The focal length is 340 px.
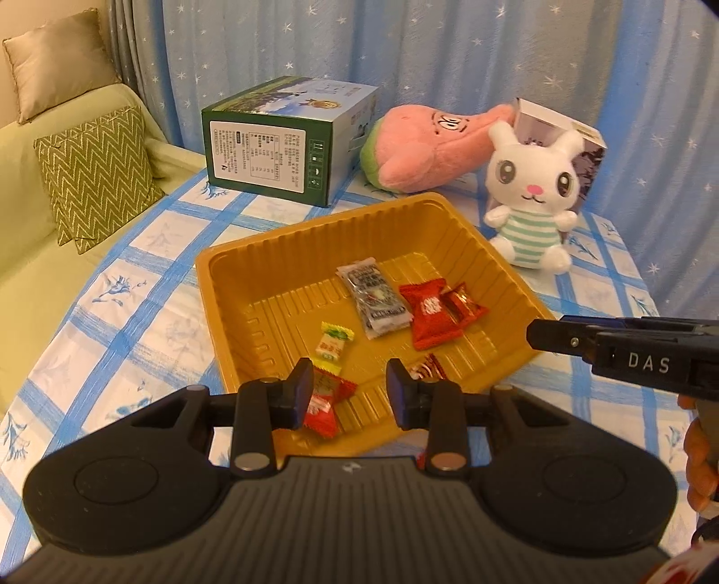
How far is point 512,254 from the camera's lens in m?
0.384

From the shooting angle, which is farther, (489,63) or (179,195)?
(489,63)

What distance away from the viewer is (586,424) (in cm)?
6.2

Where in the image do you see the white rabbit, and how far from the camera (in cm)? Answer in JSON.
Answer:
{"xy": [533, 198], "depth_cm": 34.7}

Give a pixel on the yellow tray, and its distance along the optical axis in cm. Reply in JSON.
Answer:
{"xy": [216, 288], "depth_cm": 27.3}

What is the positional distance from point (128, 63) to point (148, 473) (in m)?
1.472

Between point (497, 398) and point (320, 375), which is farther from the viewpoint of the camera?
point (320, 375)

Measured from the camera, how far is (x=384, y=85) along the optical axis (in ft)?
2.146

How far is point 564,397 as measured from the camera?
0.281 metres

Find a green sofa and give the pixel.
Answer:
(27, 189)

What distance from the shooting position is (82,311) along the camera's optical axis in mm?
298

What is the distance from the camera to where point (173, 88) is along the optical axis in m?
0.944

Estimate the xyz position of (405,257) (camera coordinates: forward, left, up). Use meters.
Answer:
(0.391, -0.064, 0.032)

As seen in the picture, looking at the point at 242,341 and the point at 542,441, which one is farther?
the point at 242,341

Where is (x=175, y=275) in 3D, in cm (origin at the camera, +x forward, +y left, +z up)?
(35.1, 20.4, 1.0)

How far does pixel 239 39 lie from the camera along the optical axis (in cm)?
72.5

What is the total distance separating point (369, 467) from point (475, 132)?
46.2 cm

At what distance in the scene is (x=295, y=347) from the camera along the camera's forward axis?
0.998 feet

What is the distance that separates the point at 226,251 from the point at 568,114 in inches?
23.64

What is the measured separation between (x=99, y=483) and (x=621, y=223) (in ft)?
2.726
